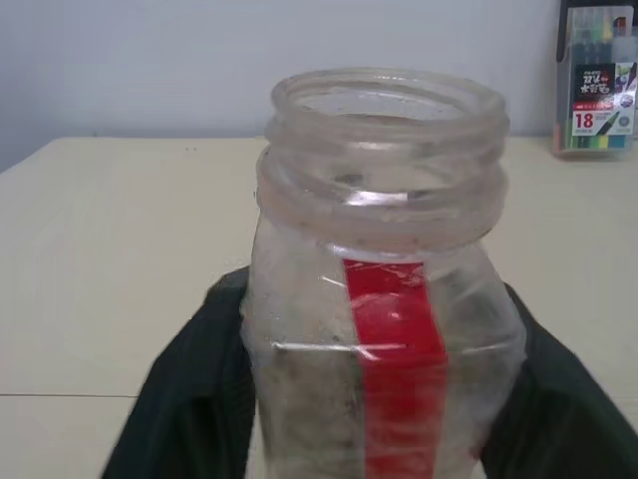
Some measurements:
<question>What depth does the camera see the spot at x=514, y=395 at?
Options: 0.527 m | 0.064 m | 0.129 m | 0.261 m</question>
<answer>0.064 m</answer>
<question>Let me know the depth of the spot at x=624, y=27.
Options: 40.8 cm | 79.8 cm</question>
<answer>40.8 cm</answer>
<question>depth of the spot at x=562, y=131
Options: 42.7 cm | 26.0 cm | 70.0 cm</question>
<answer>42.7 cm</answer>
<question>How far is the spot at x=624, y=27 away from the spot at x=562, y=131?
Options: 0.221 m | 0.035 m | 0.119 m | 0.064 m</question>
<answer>0.119 m</answer>
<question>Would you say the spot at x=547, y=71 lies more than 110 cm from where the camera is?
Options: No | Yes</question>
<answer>No</answer>
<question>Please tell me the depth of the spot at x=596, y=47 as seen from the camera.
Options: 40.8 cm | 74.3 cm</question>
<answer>40.8 cm</answer>
